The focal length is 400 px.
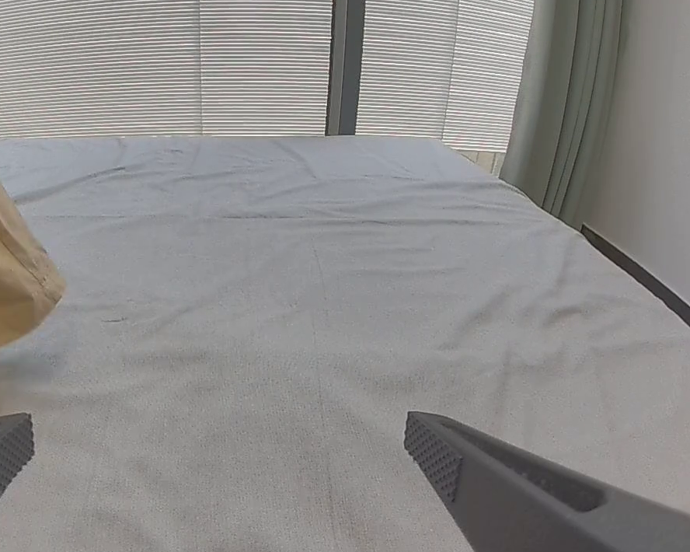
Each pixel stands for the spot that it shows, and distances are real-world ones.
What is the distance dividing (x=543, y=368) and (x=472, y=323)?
0.109 m

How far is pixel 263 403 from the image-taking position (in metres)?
0.395

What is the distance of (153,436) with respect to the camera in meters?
0.336

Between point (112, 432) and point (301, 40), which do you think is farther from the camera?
point (301, 40)

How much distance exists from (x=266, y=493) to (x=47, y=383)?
0.842 ft

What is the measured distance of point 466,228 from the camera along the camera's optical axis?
0.836 metres

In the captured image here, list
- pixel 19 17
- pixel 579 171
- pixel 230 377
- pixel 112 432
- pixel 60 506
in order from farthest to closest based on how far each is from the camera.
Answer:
pixel 579 171, pixel 19 17, pixel 230 377, pixel 112 432, pixel 60 506

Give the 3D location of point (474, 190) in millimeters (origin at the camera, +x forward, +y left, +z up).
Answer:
(1051, -342, 212)

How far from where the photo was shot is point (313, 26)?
1.309 meters

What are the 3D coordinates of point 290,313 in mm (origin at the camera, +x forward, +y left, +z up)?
(524, 68, -49)

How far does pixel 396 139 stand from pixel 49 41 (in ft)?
4.411

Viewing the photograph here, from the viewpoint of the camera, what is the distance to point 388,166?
1121mm

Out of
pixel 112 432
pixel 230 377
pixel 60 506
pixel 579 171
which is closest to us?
pixel 60 506

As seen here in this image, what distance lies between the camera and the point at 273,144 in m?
1.193

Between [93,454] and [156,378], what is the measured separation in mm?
107

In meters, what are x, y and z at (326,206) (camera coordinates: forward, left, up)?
(0.839, 0.035, 0.144)

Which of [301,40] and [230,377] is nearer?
[230,377]

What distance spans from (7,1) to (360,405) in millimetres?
1707

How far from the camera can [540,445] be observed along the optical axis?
403 mm

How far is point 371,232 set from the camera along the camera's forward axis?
762mm

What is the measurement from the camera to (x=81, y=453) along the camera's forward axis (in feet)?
0.986

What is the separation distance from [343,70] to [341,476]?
4.272ft

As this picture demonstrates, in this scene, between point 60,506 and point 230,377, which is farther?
point 230,377
